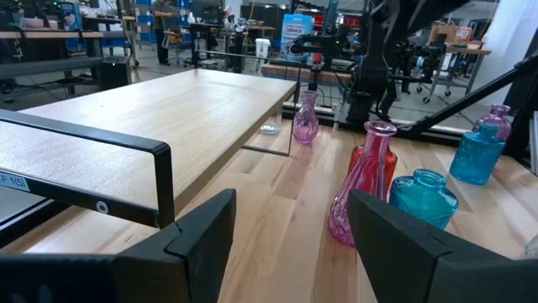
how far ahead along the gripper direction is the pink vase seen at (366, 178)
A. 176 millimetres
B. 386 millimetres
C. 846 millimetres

A. 176 millimetres

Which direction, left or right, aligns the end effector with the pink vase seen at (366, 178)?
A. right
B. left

A. right

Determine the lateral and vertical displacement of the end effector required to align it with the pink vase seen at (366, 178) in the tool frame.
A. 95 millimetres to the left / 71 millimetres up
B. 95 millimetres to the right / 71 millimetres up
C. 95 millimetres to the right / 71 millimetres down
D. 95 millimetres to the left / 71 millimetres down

C. 95 millimetres to the right / 71 millimetres down

